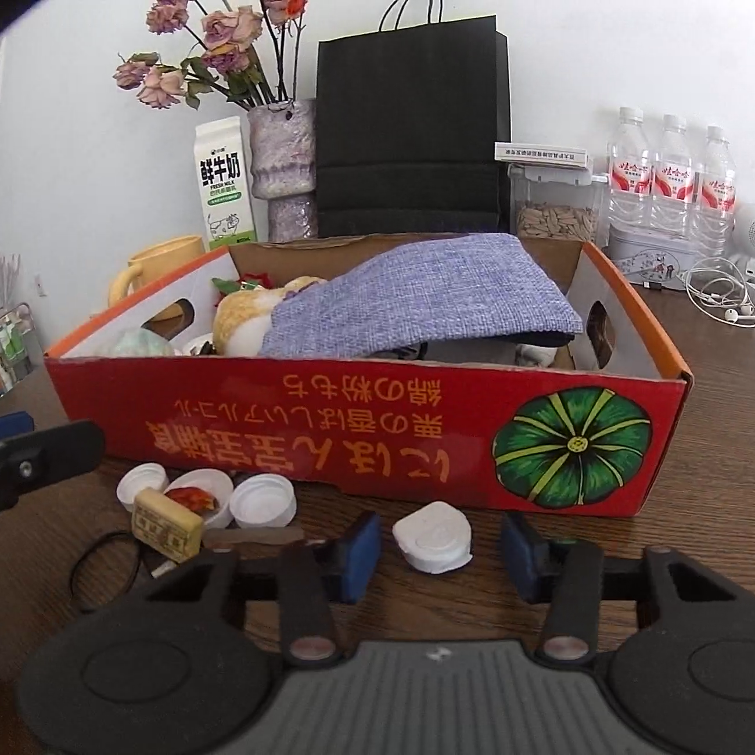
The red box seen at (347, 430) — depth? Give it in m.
Its depth is about 0.163 m.

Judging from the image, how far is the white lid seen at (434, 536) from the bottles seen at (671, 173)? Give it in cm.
Somewhere around 54.9 cm.

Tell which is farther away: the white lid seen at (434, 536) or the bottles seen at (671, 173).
I think the bottles.

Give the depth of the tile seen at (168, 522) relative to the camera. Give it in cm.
Somewhere near 14.4 cm.

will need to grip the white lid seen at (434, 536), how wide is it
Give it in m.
Around 0.027 m, I'd say.

